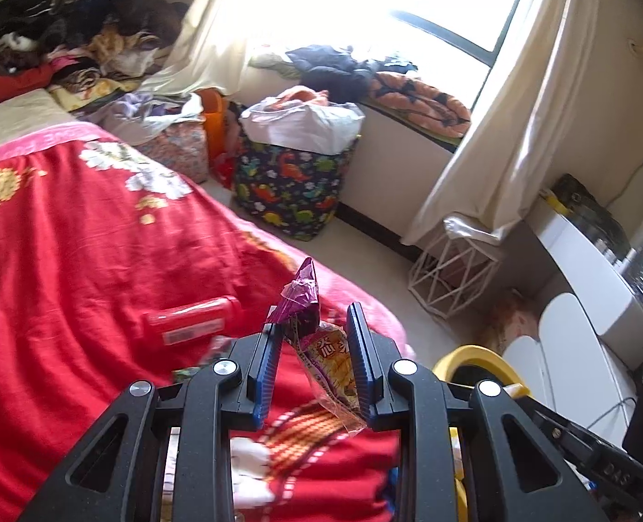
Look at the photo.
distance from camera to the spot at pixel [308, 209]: 120.2 centimeters
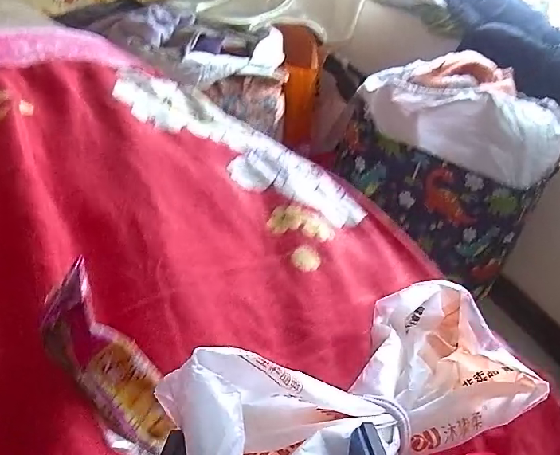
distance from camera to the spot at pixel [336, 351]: 24.0 centimeters
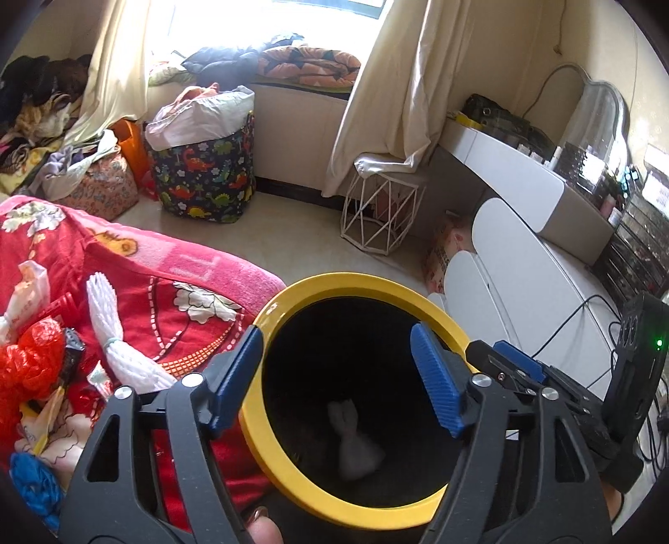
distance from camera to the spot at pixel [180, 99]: 78.6 centimeters
